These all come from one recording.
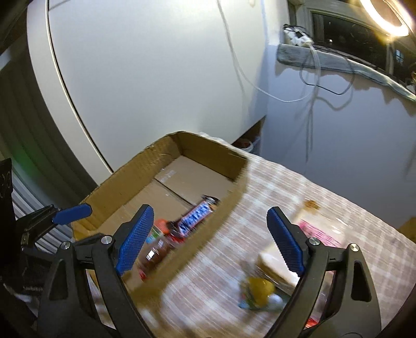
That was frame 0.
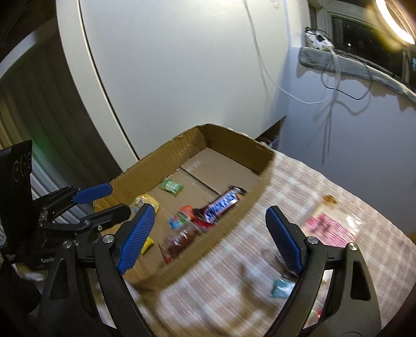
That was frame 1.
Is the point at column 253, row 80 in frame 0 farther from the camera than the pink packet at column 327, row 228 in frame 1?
yes
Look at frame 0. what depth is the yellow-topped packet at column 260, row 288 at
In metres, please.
0.125 m
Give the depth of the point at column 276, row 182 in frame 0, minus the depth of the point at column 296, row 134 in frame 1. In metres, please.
-0.409 m
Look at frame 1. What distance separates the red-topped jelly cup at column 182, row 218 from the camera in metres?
0.210 m
